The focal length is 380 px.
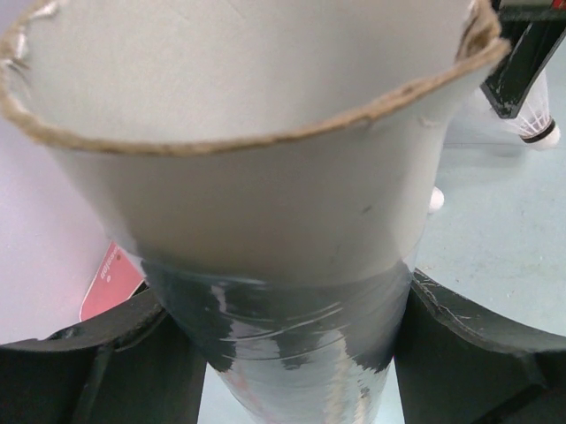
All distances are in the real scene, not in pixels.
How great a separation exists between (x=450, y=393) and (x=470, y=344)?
1.8 cm

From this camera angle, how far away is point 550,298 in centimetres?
29.2

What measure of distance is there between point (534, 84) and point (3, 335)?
72.0cm

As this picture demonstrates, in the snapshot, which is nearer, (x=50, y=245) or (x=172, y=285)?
(x=172, y=285)

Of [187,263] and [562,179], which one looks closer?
[187,263]

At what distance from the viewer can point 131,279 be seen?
59.5cm

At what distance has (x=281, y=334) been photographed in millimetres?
80

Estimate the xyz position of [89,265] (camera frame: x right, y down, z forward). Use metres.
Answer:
(-0.322, 0.090, 0.657)

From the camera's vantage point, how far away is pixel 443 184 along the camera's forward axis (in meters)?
0.368

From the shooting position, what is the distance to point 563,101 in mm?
322

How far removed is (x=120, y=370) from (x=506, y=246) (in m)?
0.338

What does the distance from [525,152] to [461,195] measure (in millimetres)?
68

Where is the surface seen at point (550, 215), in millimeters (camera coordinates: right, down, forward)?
(228, 3, 306)

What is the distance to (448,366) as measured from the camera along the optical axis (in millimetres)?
78

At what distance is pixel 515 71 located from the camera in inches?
9.56

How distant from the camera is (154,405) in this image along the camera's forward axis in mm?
84

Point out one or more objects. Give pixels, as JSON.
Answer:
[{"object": "tube", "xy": [278, 212]}]

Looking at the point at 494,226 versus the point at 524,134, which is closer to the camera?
the point at 524,134
